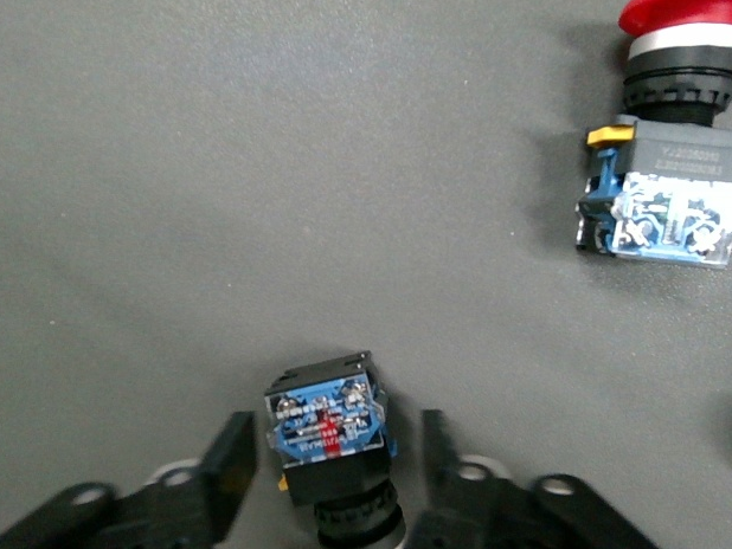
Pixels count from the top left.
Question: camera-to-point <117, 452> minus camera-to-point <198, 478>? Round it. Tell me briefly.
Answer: 6 cm more distance.

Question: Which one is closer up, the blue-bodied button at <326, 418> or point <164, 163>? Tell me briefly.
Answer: The blue-bodied button at <326, 418>, I think.

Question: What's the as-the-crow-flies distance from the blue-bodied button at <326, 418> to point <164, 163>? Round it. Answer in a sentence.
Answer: My estimate is 10 cm.

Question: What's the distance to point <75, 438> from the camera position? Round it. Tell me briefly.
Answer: 17 cm.

